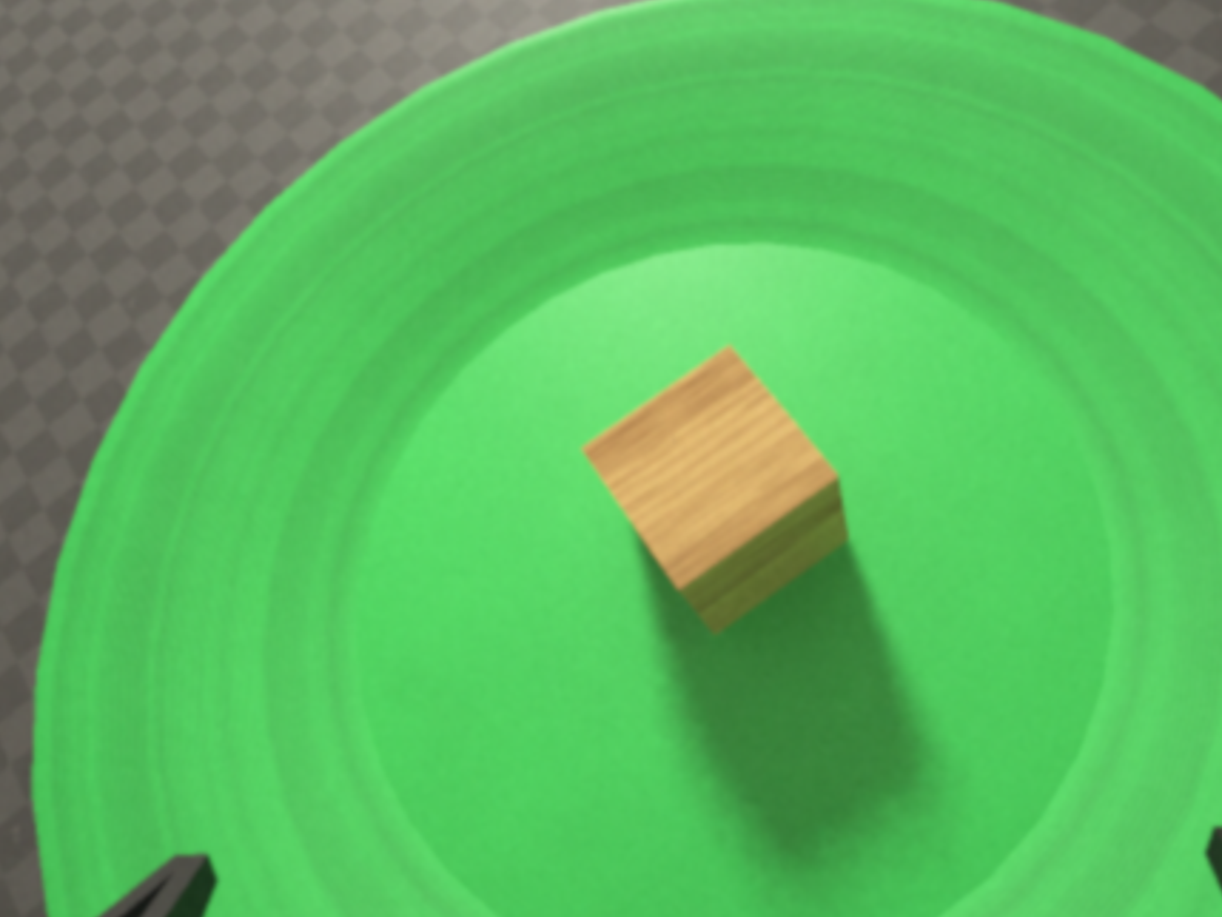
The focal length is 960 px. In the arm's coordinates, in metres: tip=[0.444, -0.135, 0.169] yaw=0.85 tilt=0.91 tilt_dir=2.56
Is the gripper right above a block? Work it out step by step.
Block: at (722, 488)
Going straight down, the gripper lands at: (793, 863)
Gap right in the image ≈ -0.005 m
Gap up in the image ≈ 0.058 m
Image right, in the arm's axes = (cos(yaw), sin(yaw)) = (cos(0.85), sin(0.85)) = (0.660, 0.751)
Image up, in the arm's axes = (-sin(yaw), cos(yaw)) = (-0.751, 0.660)
Move = gap right × image right + gap up × image up = -0.005 × (0.660, 0.751) + 0.058 × (-0.751, 0.660) = (-0.047, 0.035) m
Target = tip + move = (0.444, -0.135) + (-0.047, 0.035) = (0.397, -0.100) m
Length of the move = √((-0.047)² + 0.035²) = 0.059 m
Lined up (within 0.02 m)? 0.059 ≥ 0.02, so no
